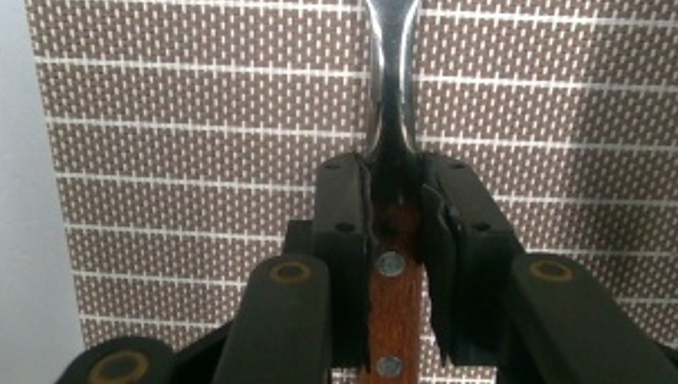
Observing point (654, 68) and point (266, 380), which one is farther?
point (654, 68)

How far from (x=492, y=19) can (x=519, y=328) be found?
0.196 feet

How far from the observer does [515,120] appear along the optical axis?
0.337 feet

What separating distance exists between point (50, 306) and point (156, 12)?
0.082m

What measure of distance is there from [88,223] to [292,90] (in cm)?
5.9

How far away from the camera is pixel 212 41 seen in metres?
0.098

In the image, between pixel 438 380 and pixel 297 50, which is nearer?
pixel 297 50

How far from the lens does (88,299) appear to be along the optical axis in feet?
0.415

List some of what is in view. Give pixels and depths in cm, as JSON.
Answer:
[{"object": "fork", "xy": [389, 30], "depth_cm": 7.6}, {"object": "placemat", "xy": [209, 64], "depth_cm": 10.0}]

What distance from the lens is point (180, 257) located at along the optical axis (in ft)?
0.393

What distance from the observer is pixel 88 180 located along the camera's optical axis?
0.368ft

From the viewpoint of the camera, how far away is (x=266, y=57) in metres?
0.099

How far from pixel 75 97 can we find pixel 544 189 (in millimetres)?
105

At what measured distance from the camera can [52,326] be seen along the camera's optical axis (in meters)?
0.130

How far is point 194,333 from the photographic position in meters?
0.129

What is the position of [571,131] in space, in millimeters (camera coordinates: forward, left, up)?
(103, -50, 13)

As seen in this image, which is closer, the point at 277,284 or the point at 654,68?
the point at 277,284

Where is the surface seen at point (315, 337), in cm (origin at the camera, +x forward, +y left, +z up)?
(5.9, 0.3, -1.7)
